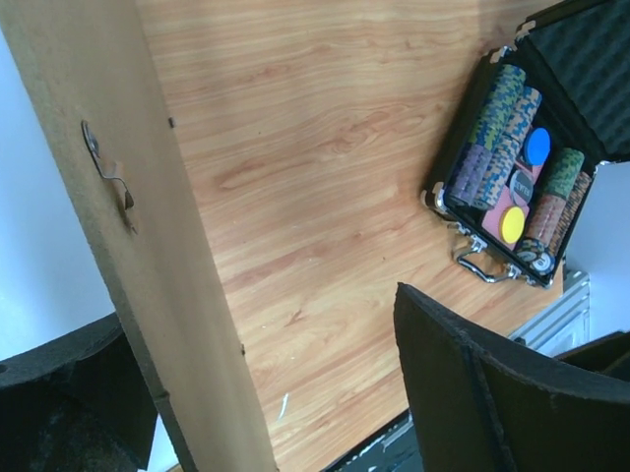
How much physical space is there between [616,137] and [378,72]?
39.9cm

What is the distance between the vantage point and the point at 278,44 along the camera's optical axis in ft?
1.204

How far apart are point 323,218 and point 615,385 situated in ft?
1.208

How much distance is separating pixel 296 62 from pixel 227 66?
68 mm

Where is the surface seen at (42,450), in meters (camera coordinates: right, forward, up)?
(-0.042, 0.062, -0.033)

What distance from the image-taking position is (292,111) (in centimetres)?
38.8

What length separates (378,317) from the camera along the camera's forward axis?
0.508 metres

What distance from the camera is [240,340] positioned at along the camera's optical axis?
1.314ft

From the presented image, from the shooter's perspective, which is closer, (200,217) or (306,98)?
(200,217)

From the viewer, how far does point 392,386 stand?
1.786 ft

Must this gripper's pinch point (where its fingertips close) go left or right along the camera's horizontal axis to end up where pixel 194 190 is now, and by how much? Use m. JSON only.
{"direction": "left", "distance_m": 0.091}

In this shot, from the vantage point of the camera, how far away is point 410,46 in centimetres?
46.5

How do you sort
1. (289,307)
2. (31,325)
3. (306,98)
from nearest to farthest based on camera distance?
(31,325), (306,98), (289,307)

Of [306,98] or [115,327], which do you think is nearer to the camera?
[115,327]

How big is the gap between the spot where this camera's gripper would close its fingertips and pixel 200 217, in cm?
21.9

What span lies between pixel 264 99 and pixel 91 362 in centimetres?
32.4

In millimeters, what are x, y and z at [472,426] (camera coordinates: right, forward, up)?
(31, 87, -38)

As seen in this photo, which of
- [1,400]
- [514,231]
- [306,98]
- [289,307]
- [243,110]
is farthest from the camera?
[514,231]

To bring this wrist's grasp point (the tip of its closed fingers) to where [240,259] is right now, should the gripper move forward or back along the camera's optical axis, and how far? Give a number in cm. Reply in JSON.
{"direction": "forward", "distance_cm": 23.8}

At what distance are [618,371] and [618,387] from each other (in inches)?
3.37

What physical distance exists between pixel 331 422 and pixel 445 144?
0.353 m

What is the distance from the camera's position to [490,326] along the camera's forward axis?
64.7 cm

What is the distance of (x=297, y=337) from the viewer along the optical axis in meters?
0.444

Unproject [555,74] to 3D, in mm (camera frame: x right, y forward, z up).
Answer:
(299, 546, 202)

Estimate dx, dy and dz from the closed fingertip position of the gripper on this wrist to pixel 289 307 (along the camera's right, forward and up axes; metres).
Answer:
(-0.016, 0.280, -0.053)

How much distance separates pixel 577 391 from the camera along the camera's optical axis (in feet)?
0.202

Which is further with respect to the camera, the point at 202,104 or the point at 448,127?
the point at 448,127
